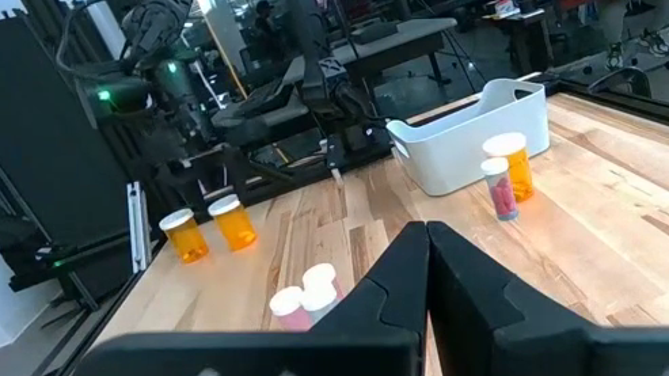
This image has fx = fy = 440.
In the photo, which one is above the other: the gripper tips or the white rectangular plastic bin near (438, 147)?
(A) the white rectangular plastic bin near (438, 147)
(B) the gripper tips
(A) the white rectangular plastic bin near (438, 147)

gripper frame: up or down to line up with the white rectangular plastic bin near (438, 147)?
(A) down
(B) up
(A) down

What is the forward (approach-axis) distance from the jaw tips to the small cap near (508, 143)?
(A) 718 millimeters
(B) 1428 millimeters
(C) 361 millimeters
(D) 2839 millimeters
(C) 361 millimeters

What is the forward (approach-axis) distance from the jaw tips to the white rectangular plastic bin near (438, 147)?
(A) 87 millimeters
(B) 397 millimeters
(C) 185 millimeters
(B) 397 millimeters

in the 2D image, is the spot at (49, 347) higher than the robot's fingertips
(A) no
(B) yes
(A) no

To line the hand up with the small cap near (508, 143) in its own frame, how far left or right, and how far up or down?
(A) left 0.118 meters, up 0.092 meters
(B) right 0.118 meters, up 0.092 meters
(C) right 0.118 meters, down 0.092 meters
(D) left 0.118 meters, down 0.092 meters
(C) right 0.118 meters, down 0.092 meters

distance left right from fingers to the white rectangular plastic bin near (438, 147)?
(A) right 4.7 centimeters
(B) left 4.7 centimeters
(A) right 4.7 centimeters

